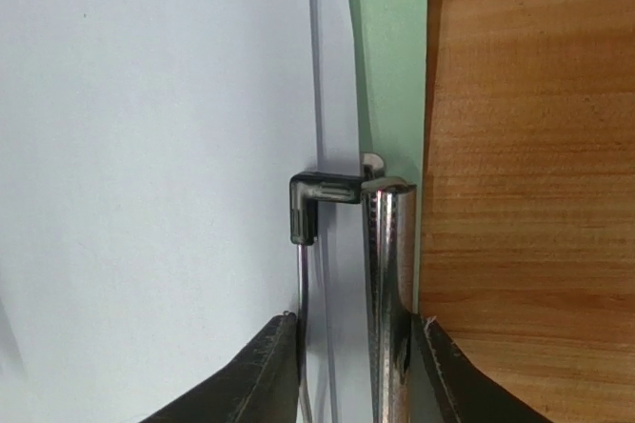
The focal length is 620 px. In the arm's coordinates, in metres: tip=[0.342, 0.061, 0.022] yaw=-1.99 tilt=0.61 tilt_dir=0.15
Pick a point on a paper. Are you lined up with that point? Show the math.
Paper: at (107, 109)
Where the gripper would land if it went straight down: (347, 333)
Gap right in the image ≈ -0.067 m
Gap up in the image ≈ 0.050 m
Image right, in the arm's axes = (cos(yaw), sin(yaw)) = (cos(-1.99), sin(-1.99)) = (-0.407, -0.913)
Image up, in the arm's axes = (-sin(yaw), cos(yaw)) = (0.913, -0.407)
Move = gap right × image right + gap up × image up = -0.067 × (-0.407, -0.913) + 0.050 × (0.913, -0.407) = (0.073, 0.041) m
Target = tip + move = (0.342, 0.061) + (0.073, 0.041) = (0.415, 0.102) m
Distance to move = √(0.073² + 0.041²) = 0.084 m
Lined up (within 0.02 m)? 0.084 ≥ 0.02, so no
